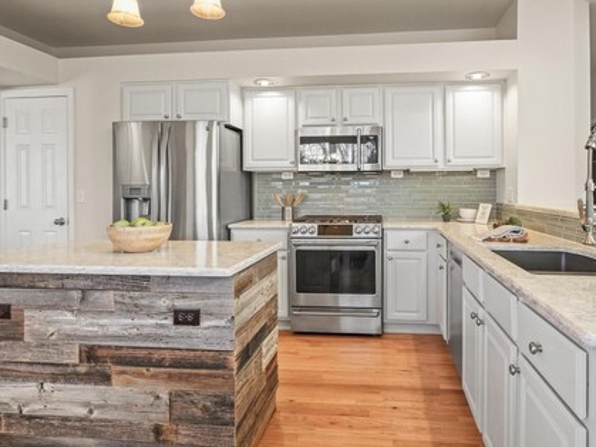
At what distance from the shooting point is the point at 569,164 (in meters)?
2.98

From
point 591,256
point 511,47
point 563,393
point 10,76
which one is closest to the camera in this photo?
point 563,393

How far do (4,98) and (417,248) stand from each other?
162 inches

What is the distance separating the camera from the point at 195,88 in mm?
3669

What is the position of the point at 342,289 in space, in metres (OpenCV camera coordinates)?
(0.39, 0.55, 3.38)

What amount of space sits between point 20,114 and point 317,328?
11.3ft

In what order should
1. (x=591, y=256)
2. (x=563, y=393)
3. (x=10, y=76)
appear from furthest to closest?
(x=10, y=76) > (x=591, y=256) > (x=563, y=393)

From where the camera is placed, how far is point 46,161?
4084mm

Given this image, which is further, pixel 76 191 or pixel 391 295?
pixel 76 191

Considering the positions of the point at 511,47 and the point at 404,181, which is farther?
the point at 404,181

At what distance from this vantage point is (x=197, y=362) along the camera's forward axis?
5.72 ft

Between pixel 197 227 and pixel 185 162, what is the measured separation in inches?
21.7

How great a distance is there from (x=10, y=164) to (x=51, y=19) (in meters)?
1.42

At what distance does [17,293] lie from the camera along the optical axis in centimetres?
189

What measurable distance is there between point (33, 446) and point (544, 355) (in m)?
2.10

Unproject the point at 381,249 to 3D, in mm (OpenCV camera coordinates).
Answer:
(728, 219, 3323)

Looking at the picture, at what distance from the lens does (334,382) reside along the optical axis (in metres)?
2.62

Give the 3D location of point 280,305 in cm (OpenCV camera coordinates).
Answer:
(-13, 71, 362)

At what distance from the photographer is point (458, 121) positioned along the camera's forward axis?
3407mm

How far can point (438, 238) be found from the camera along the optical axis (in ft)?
10.3

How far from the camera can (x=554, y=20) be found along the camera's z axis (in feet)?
9.50

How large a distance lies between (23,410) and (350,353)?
1.94 meters
